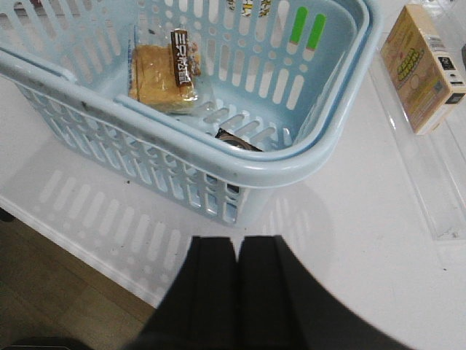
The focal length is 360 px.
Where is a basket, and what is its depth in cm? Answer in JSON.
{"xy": [241, 163], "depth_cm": 21.3}
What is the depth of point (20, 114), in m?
0.45
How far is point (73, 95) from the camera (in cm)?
23.4
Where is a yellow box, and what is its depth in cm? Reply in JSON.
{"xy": [421, 69], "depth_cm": 44.8}
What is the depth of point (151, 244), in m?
0.38
